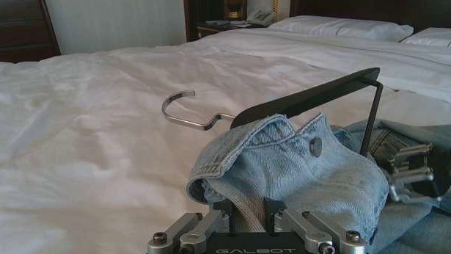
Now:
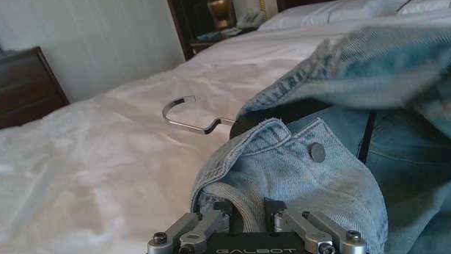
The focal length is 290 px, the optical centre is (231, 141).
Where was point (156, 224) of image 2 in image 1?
[161, 171]
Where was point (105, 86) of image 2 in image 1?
[101, 49]
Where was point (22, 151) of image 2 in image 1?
[19, 85]
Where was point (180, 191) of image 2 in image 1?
[185, 149]
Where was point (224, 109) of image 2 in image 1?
[232, 87]
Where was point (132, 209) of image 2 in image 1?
[137, 155]
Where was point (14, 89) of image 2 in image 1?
[6, 27]
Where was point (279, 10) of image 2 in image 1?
[290, 15]
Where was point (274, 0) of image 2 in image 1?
[288, 4]
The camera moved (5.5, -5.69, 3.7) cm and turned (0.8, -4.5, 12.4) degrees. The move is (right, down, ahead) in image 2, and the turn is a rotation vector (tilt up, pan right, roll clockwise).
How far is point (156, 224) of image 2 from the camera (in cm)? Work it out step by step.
In image 1: (161, 171)
Lens distortion: small
Without the rotation = (161, 171) rotated by (-0.8, 4.5, -12.4) degrees = (193, 186)
Disparity in y = 186 - 224 = -38 px
Pixels from centre = 186 - 141 = 45 px
Depth = (focal length * move down - pixels from centre * move ahead) / disparity = (290 * (-5.69) - 45 * 3.7) / (-38) = (-1650.1 - 166.5) / (-38) = -1816.6 / (-38) = 47.8 cm
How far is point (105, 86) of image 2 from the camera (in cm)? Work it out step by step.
In image 1: (101, 49)
Lens distortion: small
Without the rotation = (101, 49) rotated by (-0.8, 4.5, -12.4) degrees = (112, 83)
Disparity in x = 112 - 105 = 7 px, too small to triangulate
Depth by eye ~ 325.3 cm
